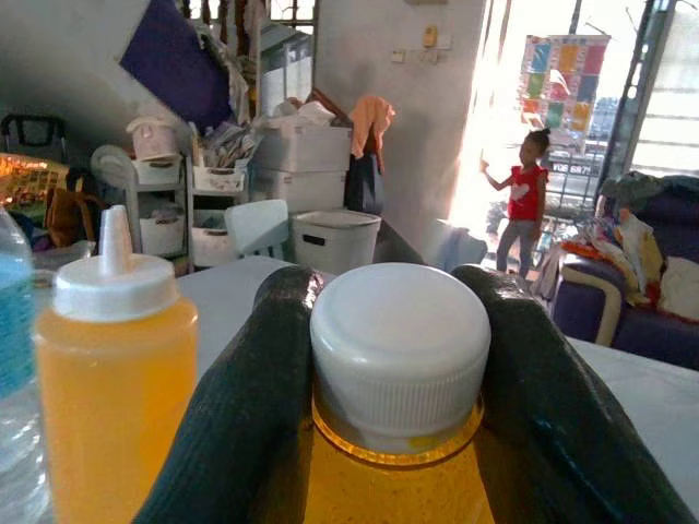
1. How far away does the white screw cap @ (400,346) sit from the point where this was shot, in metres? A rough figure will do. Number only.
0.06
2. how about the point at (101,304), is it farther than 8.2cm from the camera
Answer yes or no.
Yes
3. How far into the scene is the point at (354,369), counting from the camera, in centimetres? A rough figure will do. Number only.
6
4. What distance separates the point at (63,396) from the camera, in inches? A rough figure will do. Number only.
6
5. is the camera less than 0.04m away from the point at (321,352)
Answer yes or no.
No
